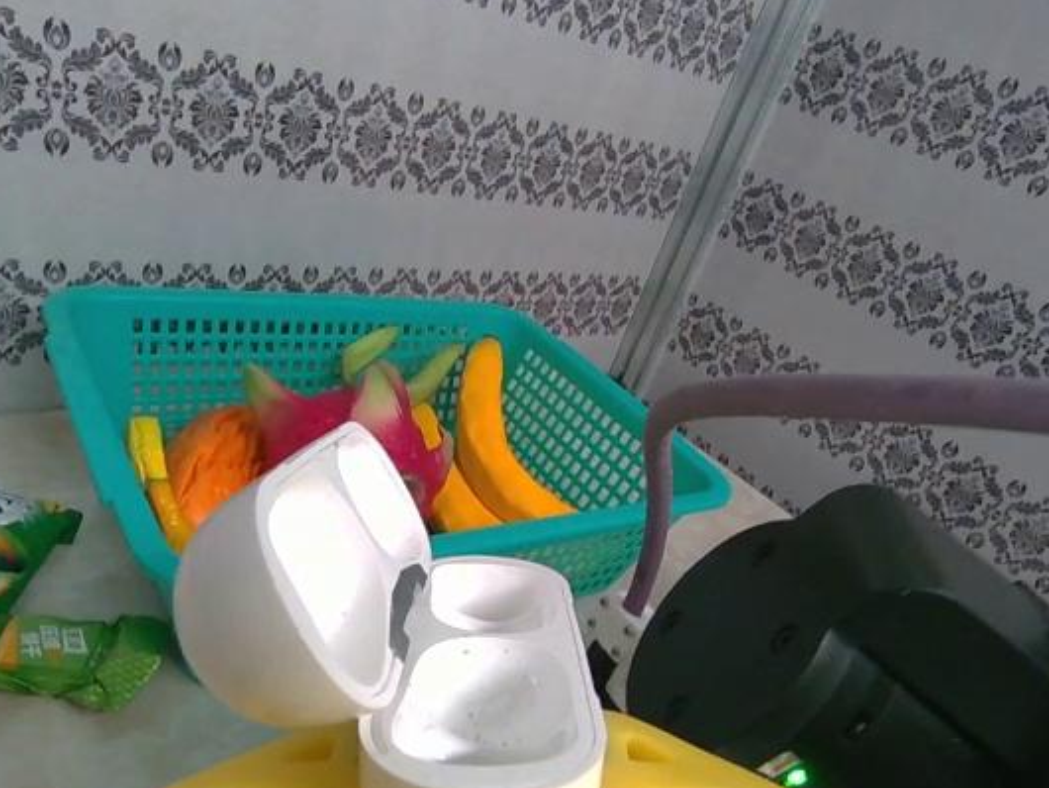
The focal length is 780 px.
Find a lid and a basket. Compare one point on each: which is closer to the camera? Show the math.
Lid: pixel (299, 579), depth: about 6.2 cm
Basket: pixel (163, 351), depth: about 48.3 cm
Depths: 6.2 < 48.3
Answer: lid
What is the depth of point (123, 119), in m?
0.451
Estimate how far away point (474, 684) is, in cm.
7.2
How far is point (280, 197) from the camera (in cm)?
53.9
